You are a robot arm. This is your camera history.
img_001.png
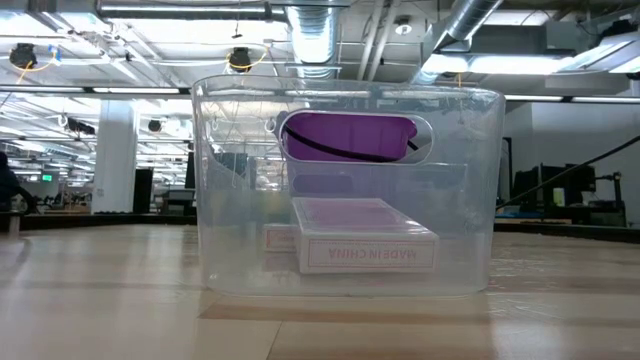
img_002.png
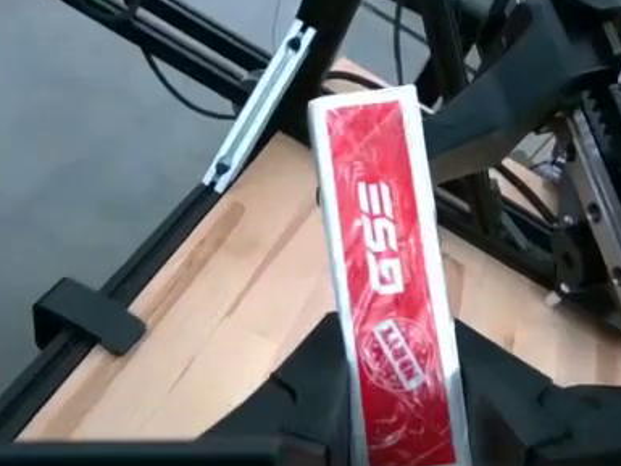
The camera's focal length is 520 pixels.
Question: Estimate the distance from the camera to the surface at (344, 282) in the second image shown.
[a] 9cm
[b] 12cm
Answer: a

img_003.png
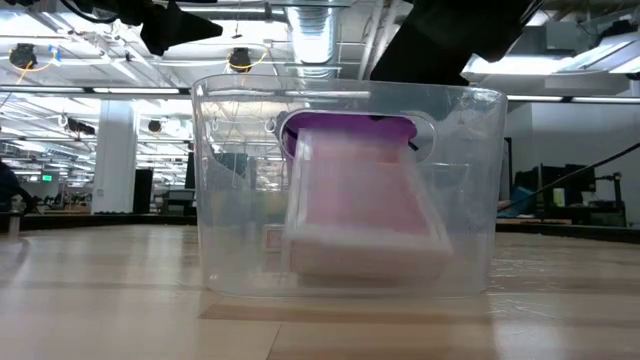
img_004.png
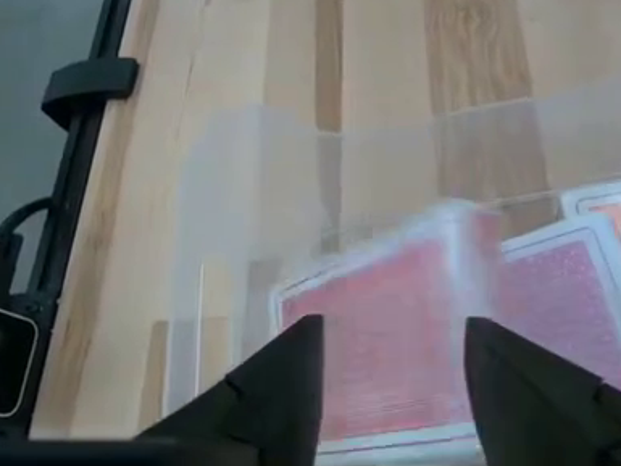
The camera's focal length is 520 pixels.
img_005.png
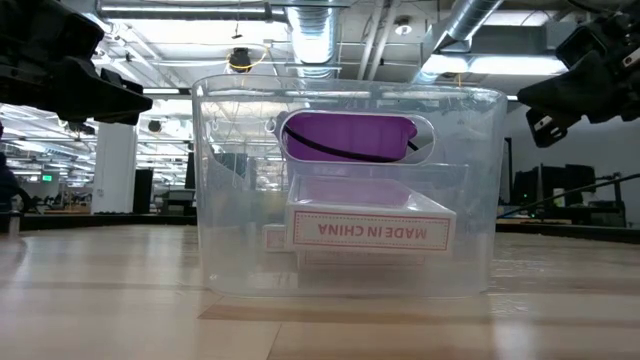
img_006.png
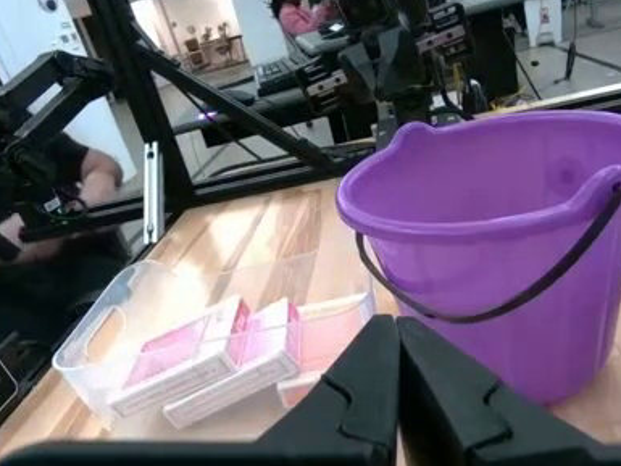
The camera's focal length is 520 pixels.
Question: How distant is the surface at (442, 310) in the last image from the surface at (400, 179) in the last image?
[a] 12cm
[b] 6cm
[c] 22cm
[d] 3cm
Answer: a

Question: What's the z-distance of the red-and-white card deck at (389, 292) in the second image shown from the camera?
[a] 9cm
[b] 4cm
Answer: a

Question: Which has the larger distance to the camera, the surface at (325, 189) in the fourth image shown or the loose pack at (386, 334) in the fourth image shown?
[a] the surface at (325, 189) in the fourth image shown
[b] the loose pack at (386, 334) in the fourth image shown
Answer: a

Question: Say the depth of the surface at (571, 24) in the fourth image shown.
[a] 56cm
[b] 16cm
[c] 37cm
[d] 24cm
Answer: d

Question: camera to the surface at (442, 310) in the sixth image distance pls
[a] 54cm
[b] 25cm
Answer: b

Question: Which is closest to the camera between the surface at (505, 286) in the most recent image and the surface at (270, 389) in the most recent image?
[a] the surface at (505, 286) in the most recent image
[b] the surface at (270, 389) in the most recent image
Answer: a

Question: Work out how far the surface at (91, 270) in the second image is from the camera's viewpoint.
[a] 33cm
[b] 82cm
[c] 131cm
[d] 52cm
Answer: c

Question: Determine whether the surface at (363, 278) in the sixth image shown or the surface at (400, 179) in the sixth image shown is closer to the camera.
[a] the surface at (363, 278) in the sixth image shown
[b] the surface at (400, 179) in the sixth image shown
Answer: b

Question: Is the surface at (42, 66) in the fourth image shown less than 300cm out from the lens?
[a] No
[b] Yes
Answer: b

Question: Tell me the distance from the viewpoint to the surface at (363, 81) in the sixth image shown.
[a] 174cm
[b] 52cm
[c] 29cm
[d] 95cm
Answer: b

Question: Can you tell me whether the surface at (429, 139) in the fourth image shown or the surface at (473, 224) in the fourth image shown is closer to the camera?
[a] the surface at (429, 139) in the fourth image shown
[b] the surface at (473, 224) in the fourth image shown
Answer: b

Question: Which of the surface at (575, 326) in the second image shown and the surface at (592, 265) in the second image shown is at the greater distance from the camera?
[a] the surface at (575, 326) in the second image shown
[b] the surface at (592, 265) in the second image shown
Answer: a

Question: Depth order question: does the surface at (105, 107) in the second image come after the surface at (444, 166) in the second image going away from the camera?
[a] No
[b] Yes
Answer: b

